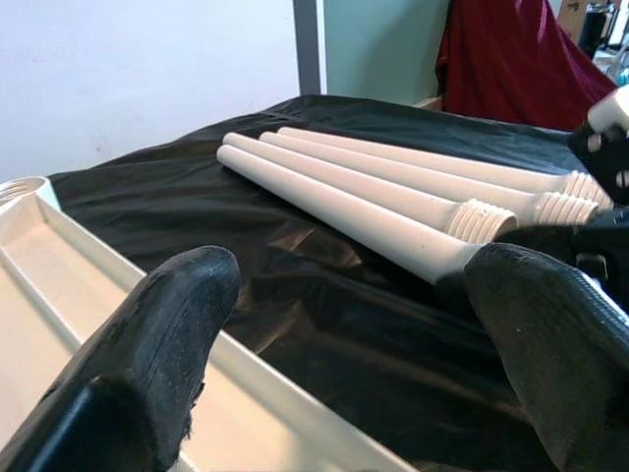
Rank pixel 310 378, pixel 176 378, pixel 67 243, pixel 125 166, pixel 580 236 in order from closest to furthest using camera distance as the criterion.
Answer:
pixel 176 378 → pixel 580 236 → pixel 310 378 → pixel 67 243 → pixel 125 166

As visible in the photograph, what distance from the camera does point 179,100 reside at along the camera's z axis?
0.67 m

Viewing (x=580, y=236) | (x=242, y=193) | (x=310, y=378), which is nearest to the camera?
(x=580, y=236)

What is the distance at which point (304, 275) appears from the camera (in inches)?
10.70

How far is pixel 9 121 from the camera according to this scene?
50.7 cm

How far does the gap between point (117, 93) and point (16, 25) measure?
0.14 meters

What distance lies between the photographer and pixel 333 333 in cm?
22.6

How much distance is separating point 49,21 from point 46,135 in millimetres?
147

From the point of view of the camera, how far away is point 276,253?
0.30 meters

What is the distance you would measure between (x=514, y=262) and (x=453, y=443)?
119 mm

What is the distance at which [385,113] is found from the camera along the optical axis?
2.013 ft

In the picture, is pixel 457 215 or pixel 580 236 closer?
pixel 580 236

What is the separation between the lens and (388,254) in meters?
0.26

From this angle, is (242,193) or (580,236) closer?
(580,236)

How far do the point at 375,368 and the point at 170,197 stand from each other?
0.30 m

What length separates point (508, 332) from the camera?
84 millimetres

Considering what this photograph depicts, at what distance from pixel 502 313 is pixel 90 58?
65.4 centimetres

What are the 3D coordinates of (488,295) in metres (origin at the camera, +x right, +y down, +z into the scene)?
(0.040, 0.014, 0.091)

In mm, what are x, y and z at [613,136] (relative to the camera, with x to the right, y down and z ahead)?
(116, -39, 152)

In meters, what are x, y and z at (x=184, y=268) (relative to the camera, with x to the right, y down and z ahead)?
(-0.026, 0.006, 0.077)

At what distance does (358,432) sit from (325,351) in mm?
65

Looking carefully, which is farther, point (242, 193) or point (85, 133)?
point (85, 133)

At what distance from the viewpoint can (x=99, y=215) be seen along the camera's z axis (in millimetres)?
397
